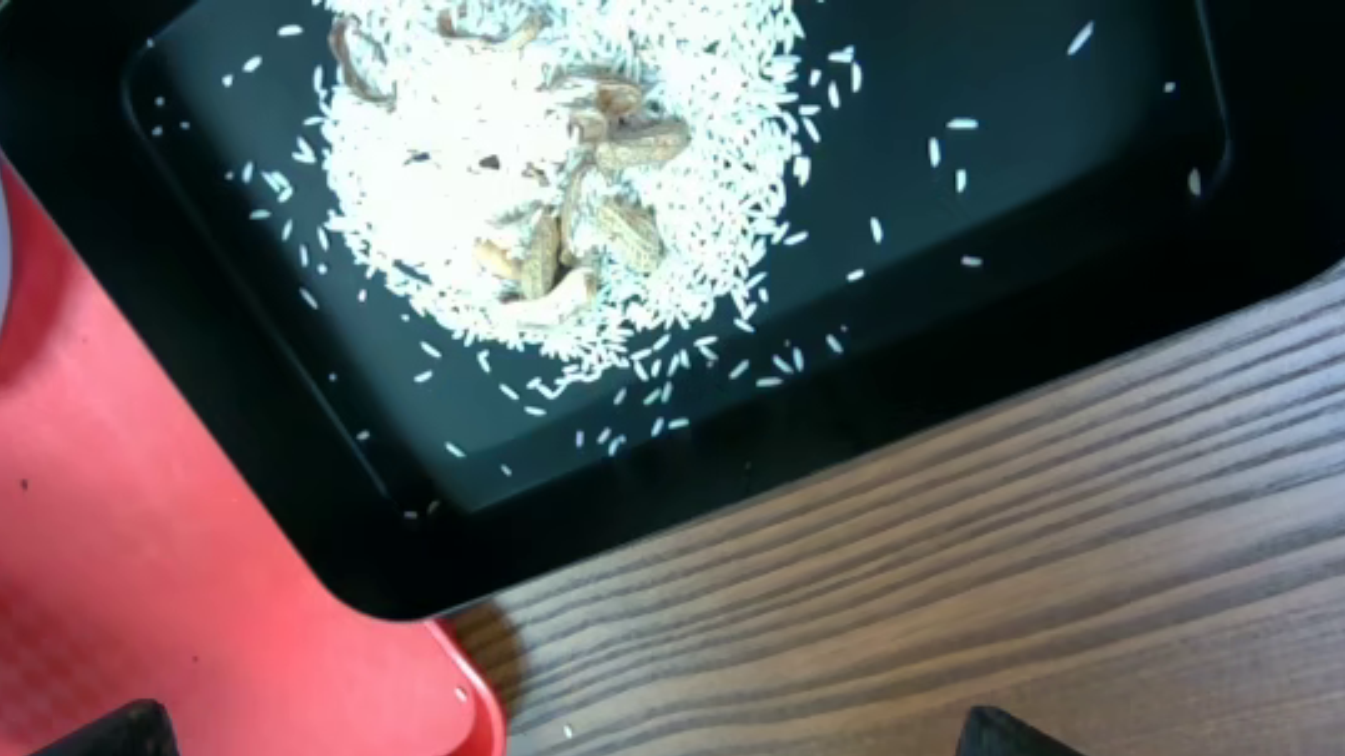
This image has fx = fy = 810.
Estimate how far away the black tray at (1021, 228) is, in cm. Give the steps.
Actual size ≈ 26.6 cm
Edges: (123, 310), (1233, 310)
Size in pixels = 1233 - 123 = 1110 px
Depth = focal length × actual size / size in pixels = 810 × 26.6 / 1110 = 19.4 cm
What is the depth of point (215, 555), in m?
0.30
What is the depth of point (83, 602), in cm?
31.8
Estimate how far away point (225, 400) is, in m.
0.23
